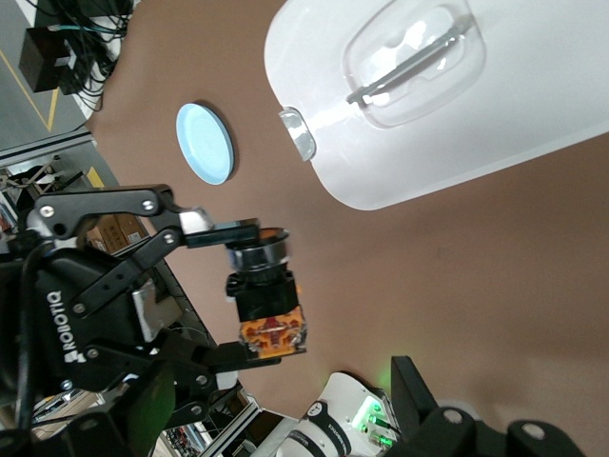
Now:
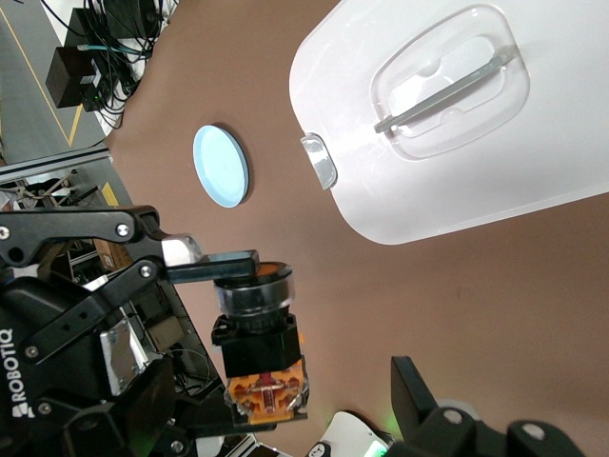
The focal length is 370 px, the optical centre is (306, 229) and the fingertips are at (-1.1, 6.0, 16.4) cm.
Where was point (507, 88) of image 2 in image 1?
[466, 55]
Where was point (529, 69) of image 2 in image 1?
[485, 36]
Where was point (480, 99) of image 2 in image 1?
[442, 67]
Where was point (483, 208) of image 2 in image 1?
[455, 169]
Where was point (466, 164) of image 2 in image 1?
[434, 129]
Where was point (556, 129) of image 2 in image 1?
[512, 93]
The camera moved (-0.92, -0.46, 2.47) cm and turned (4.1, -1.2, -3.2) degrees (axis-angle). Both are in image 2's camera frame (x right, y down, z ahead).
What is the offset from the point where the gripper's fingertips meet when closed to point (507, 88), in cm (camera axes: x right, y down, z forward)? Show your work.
In image 1: (466, 55)
Lens distortion: small
Without the rotation = (466, 55) rotated by (-4.1, 1.2, 3.2) degrees = (479, 94)
Shift in x = 479 - 507 = -28 px
Pixels from centre = 479 - 306 = 173 px
Depth = (focal length * move right - pixels from centre * move ahead) / shift = (370 * (-0.92) - 173 * 2.47) / (-28) = (-340.4 - 427.31) / (-28) = -767.71 / (-28) = 27.4 cm
Right of the camera ~ 15.1 cm
Down from the camera ~ -10.7 cm
Offset = (right, down, depth) - fingertips = (15.1, -10.7, 27.4) - (-1.1, 6.0, 16.4) = (16.2, -16.7, 11.0) cm
Between the fingers? no
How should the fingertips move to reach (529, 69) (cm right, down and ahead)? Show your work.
In image 1: (485, 36)
Lens distortion: small
Without the rotation = (485, 36) rotated by (-4.1, 1.2, 3.2) degrees = (498, 77)
Shift in x = 498 - 529 = -31 px
Pixels from centre = 498 - 306 = 192 px
Depth = (focal length * move right - pixels from centre * move ahead) / shift = (370 * (-0.92) - 192 * 2.47) / (-31) = (-340.4 - 474.24) / (-31) = -814.64 / (-31) = 26.3 cm
Right of the camera ~ 16.1 cm
Down from the camera ~ -11.6 cm
Offset = (right, down, depth) - fingertips = (16.1, -11.6, 26.3) - (-1.1, 6.0, 16.4) = (17.2, -17.6, 9.9) cm
Between the fingers? no
